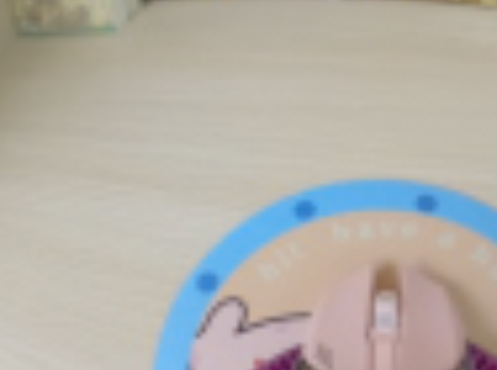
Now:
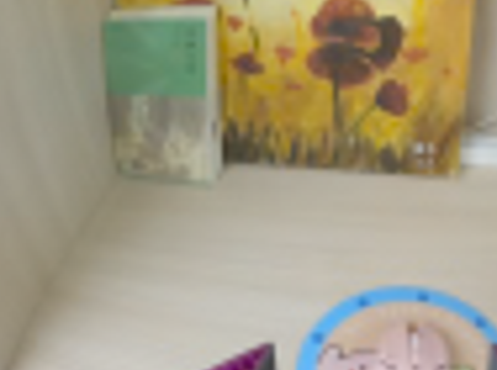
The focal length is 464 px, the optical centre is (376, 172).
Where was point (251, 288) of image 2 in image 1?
[120, 180]
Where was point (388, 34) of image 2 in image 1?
out of view
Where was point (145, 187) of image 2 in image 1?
[39, 45]
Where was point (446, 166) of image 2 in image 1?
out of view
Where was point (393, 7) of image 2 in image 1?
out of view
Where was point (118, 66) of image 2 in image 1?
out of view
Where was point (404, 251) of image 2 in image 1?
[399, 114]
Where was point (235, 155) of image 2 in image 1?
out of view
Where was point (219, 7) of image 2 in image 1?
out of view
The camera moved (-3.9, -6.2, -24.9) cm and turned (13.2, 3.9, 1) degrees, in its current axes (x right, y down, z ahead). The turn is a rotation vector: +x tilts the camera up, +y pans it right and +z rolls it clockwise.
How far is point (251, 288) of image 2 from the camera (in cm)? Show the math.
Match in image 1: (120, 180)
Lens distortion: too large to triangulate
Estimated depth ≈ 49.1 cm
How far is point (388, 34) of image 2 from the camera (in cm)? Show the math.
Match in image 1: out of view, so can't triangulate
Estimated depth ≈ 56.4 cm
